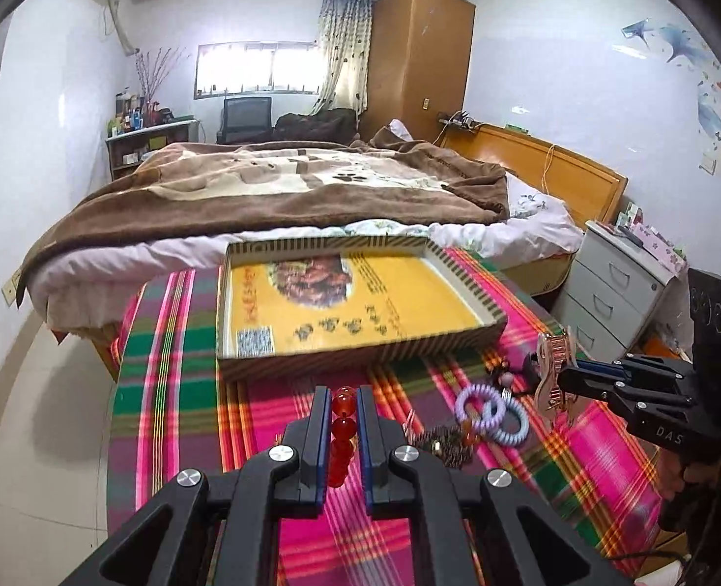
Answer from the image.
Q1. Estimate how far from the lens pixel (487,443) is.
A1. about 23.2cm

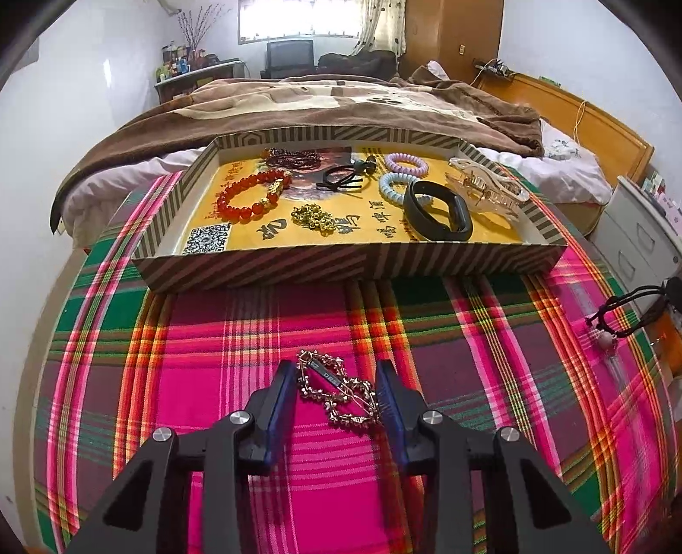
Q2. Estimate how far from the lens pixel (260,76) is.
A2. about 178.9cm

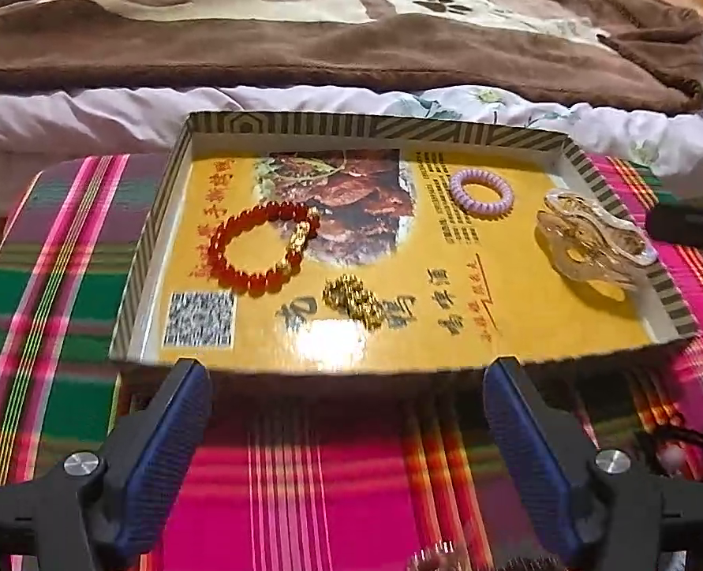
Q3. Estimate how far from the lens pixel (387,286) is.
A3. about 28.4cm

